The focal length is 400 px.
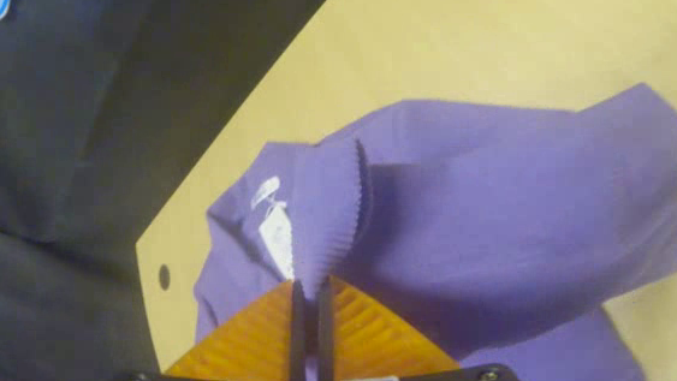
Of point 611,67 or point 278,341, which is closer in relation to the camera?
point 278,341

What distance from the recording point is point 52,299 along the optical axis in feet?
2.815

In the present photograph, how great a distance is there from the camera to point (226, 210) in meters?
0.469

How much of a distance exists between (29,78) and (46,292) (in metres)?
0.806

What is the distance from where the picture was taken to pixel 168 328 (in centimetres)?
59.2

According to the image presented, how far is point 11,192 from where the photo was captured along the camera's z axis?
0.639m

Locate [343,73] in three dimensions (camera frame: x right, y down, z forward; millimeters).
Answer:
(6, -141, 398)

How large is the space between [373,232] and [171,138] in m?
0.524

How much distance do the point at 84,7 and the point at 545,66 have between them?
0.469 m

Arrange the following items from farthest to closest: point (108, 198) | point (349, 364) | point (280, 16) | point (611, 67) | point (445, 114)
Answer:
1. point (108, 198)
2. point (280, 16)
3. point (445, 114)
4. point (611, 67)
5. point (349, 364)

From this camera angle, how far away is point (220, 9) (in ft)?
1.273

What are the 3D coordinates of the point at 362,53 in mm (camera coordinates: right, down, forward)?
(27, -162, 382)

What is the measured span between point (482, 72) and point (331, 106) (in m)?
0.177

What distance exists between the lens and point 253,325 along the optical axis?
0.114m

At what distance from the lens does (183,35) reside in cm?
40.6

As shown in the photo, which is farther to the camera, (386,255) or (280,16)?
(280,16)

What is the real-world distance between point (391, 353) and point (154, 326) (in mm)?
695

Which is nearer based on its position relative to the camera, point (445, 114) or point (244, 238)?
point (445, 114)

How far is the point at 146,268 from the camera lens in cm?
71.7

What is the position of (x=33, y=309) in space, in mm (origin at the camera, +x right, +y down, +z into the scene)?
(-824, 450, 790)

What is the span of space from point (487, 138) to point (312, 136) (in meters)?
0.211

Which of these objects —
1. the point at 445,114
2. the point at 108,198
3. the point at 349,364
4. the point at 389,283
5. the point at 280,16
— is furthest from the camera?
the point at 108,198

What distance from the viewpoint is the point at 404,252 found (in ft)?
0.525
